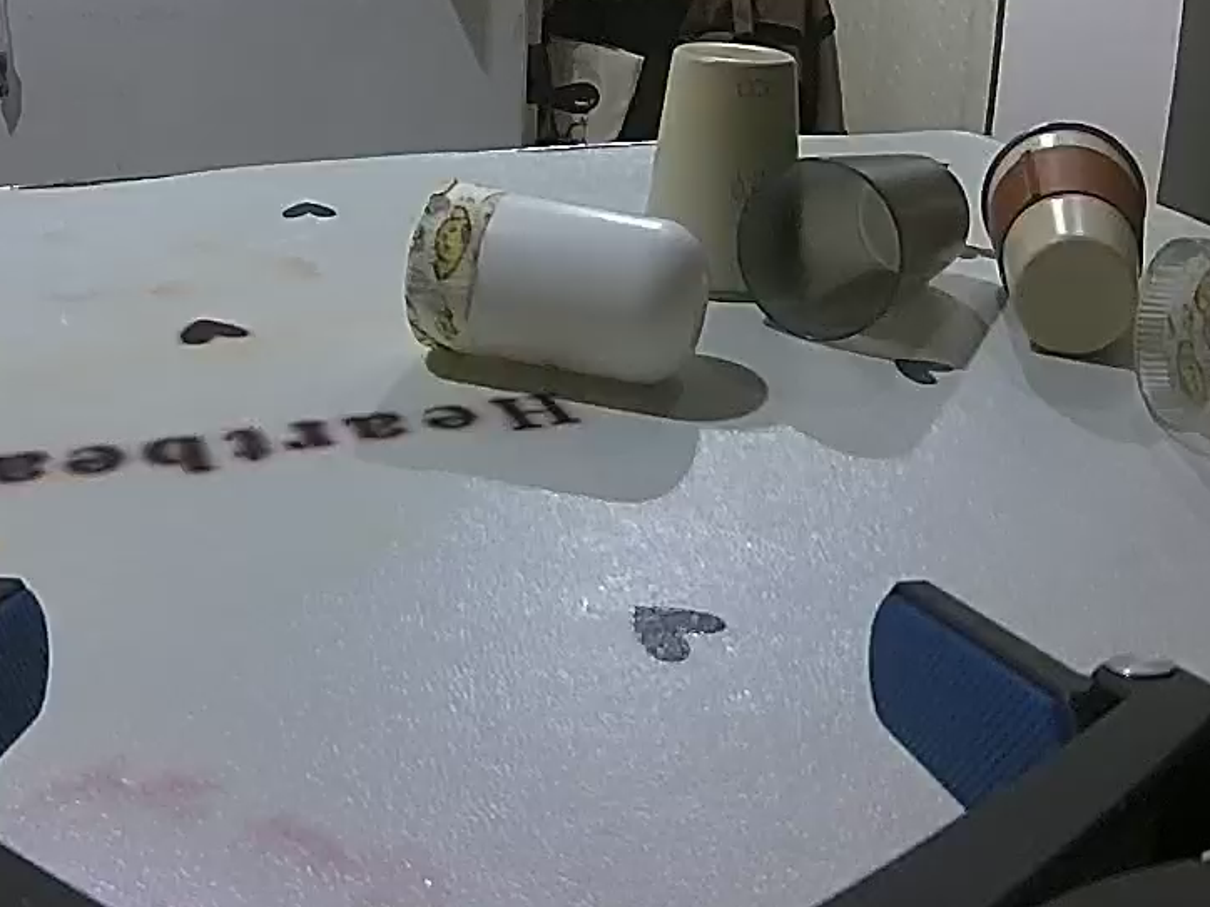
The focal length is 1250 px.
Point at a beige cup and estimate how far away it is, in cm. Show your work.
Pixel: (722, 127)
Opposite edges: (655, 158), (771, 177)
Apparent size = √((771 - 655)² + (177 - 158)²) = 118 px
Real size ≈ 5.1 cm
Distance = focal length × real size / apparent size = 1250 × 5.1 / 118 = 54.0 cm
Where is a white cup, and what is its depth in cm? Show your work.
Pixel: (564, 286)
Opposite edges: (406, 258), (704, 314)
Apparent size = √((704 - 406)² + (314 - 258)²) = 303 px
Real size ≈ 10.6 cm
Distance = focal length × real size / apparent size = 1250 × 10.6 / 303 = 43.7 cm
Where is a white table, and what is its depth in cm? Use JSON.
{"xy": [296, 587], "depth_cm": 32.1}
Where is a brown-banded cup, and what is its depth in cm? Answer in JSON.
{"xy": [1065, 236], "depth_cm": 45.7}
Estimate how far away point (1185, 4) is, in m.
1.60
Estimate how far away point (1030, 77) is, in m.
1.95
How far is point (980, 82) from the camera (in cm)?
208.2
